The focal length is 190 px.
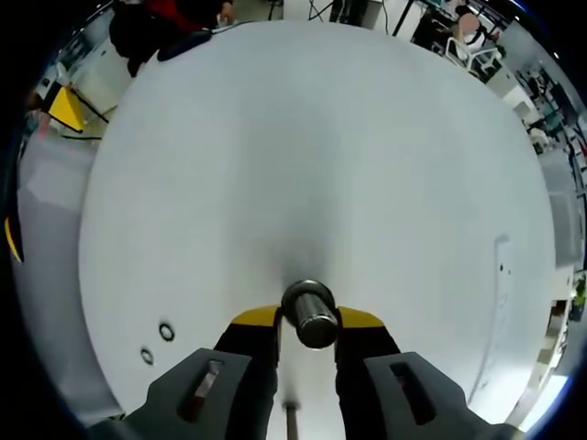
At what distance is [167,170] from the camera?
146 mm

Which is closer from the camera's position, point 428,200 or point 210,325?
point 210,325

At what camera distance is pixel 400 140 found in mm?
163

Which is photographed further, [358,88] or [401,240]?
[358,88]

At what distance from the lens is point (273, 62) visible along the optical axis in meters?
0.177

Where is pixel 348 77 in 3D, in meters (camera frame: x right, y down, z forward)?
(0.056, -0.174, 0.177)

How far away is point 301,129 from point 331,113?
0.038 m

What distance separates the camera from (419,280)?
140 millimetres

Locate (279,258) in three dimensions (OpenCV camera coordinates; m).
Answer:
(-0.015, 0.024, 0.138)

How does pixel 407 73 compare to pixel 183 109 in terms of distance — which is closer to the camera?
pixel 183 109

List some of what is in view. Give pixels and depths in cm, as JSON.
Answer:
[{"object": "big bolt", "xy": [312, 314], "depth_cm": 8.0}]

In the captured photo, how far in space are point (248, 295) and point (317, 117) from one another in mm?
164

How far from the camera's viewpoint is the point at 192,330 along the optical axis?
124mm

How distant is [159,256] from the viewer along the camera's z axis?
133 mm

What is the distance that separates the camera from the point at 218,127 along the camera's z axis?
156 mm

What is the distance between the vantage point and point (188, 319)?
0.125 metres

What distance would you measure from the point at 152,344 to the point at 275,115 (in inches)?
9.74

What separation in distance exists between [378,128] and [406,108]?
65 millimetres
